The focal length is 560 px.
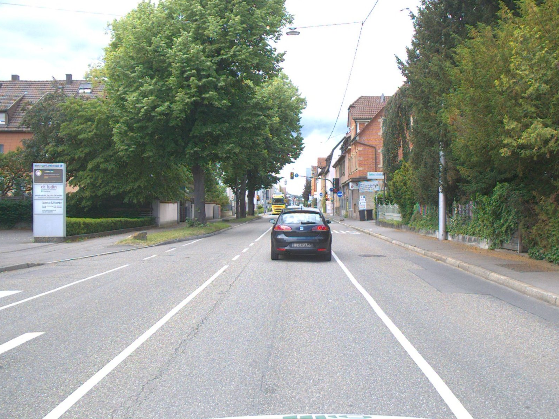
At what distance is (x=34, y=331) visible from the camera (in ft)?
25.1

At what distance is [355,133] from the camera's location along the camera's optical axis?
58322 mm

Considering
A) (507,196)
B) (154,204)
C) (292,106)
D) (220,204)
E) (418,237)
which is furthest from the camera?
(220,204)

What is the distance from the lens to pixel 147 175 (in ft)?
124

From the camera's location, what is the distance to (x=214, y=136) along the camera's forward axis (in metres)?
31.6

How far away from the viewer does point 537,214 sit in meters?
14.4

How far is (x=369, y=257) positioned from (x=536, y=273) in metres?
6.16

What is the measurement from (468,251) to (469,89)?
6100 millimetres

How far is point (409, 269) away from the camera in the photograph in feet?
45.7

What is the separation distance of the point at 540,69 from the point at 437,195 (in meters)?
12.2

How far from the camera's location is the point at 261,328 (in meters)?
7.28

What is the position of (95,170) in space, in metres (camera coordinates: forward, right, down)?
(37.63, -12.13, -2.45)

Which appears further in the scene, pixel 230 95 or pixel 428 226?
pixel 230 95

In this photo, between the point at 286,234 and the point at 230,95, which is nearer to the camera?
the point at 286,234

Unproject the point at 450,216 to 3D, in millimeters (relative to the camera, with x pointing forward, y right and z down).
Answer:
(23272, 7100, 289)

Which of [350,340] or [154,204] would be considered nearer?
[350,340]

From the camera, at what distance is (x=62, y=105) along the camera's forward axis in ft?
133

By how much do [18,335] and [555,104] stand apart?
10.1 m

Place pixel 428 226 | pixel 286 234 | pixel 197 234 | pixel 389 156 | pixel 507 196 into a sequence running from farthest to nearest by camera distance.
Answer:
pixel 389 156, pixel 197 234, pixel 428 226, pixel 507 196, pixel 286 234

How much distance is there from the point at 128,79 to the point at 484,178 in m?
20.9

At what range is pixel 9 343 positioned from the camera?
6965 millimetres

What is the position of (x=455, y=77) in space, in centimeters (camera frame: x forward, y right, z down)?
(1296, 409, -292)

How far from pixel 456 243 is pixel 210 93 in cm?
1547
